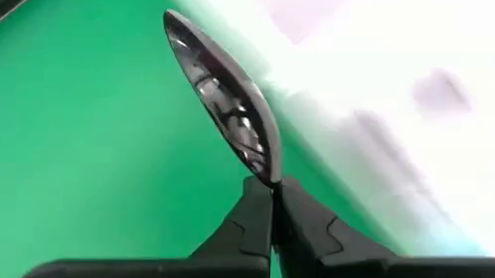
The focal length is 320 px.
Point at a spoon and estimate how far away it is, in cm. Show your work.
Pixel: (221, 104)
Edges: (205, 106), (250, 79)
Span in pixels = sqrt((250 - 205)^2 + (106 - 79)^2) = 52 px
Real span: about 1.5 cm
Depth = focal length * real span / span in pixels = 320 * 1.5 / 52 = 9.2 cm
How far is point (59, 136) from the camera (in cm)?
19.8
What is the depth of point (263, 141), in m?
0.094
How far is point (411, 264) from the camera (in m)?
0.035
